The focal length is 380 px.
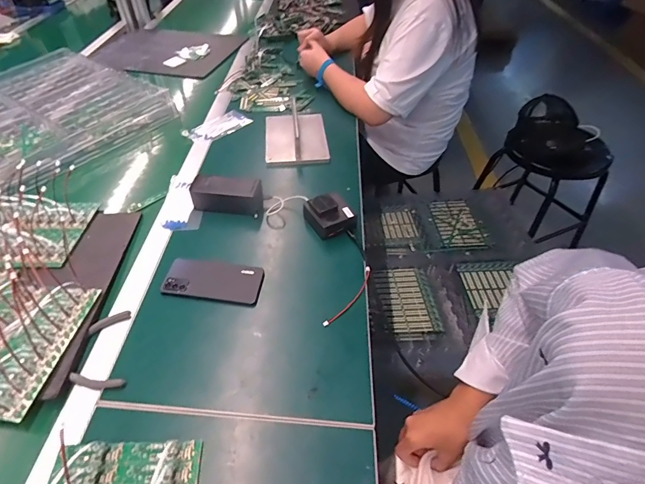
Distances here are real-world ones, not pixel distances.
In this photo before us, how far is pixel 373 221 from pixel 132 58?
923mm

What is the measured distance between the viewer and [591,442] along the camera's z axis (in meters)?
0.201

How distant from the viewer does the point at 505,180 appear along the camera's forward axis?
1699 mm

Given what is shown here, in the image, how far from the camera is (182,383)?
0.485m

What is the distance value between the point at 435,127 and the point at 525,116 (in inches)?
20.72

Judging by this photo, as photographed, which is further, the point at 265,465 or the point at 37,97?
the point at 37,97

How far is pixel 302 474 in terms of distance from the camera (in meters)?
0.421

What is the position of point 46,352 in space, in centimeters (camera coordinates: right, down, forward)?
(-36.9, 14.8, 47.3)

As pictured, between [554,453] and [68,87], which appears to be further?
[68,87]

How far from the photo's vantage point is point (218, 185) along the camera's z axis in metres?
0.687

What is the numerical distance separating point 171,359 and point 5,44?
5.031 feet

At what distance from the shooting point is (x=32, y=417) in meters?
0.441

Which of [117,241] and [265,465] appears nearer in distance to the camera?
[265,465]

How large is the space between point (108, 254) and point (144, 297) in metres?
0.120

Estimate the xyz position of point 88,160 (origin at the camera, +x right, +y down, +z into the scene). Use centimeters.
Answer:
(-53.8, -18.8, 81.9)

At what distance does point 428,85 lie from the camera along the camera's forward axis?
91.8 cm

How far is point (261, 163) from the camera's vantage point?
807 mm

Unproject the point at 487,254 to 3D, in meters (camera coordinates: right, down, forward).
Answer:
(0.438, 0.033, 1.063)

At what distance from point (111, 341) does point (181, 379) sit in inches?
4.81

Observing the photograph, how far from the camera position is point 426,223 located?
1.139 m

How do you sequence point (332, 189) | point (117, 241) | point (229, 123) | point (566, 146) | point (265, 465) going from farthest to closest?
point (566, 146)
point (229, 123)
point (332, 189)
point (117, 241)
point (265, 465)

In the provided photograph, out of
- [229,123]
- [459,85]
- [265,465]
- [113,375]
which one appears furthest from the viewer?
[459,85]

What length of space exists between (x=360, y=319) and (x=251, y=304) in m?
0.164
